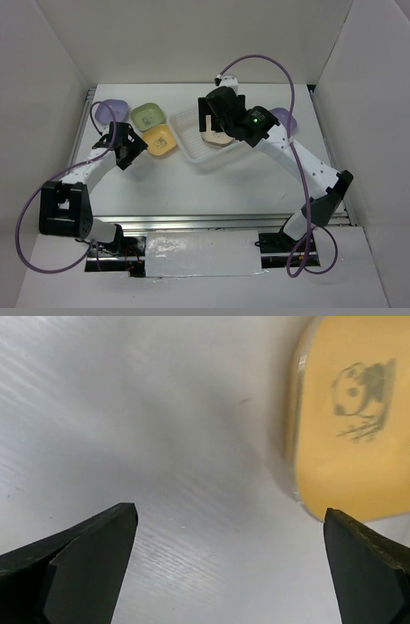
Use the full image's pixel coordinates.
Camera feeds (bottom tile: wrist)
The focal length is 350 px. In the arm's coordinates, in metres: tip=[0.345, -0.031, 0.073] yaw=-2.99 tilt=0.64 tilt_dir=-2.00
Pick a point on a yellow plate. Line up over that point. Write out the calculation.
Yellow plate: at (394, 392)
Spot straight below the gripper: (188, 466)
Gap right in the picture ~ 0.147 m
Gap up in the picture ~ 0.037 m
Picture right, in the arm's axes = (cos(yaw), sin(yaw)) = (cos(-2.99), sin(-2.99)) = (-0.989, -0.151)
Picture up, in the arm's axes = (-sin(yaw), cos(yaw)) = (0.151, -0.989)
Move = gap right * picture right + gap up * picture up = 0.147 * (-0.989, -0.151) + 0.037 * (0.151, -0.989) = (-0.140, -0.059) m
Goal = tip + move = (0.345, -0.031) + (-0.140, -0.059) = (0.205, -0.090) m
Length of the move = sqrt((-0.140)**2 + (-0.059)**2) = 0.152 m
Lined up before moving (within 0.02 m)? 0.152 >= 0.02, so no
